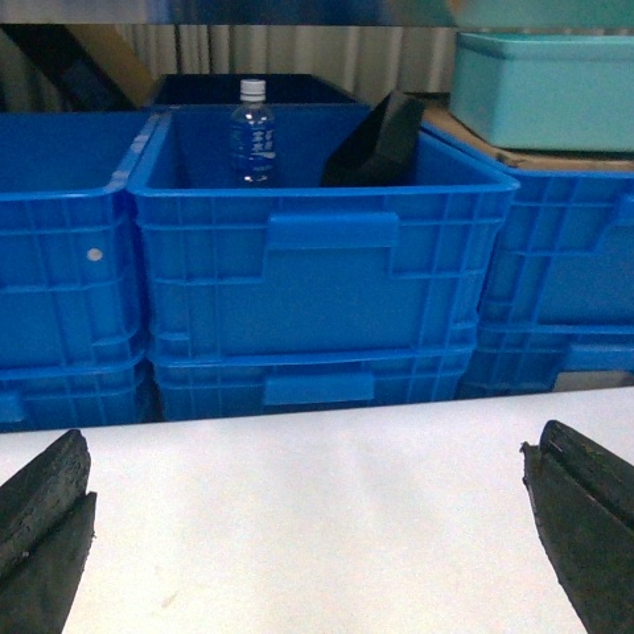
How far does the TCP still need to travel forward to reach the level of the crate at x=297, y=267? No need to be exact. about 33 centimeters
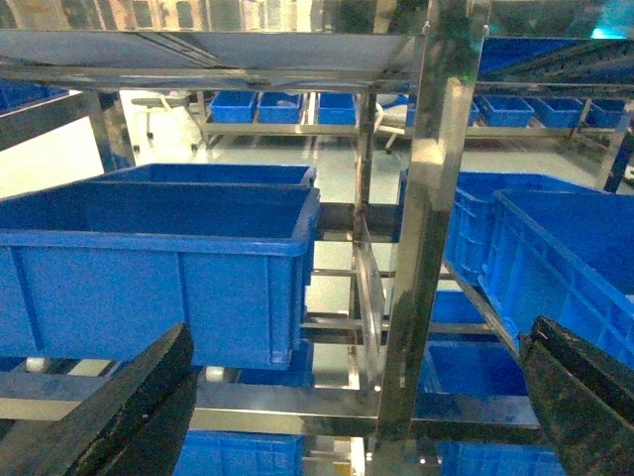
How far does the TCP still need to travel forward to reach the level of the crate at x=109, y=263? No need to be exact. about 30 centimeters
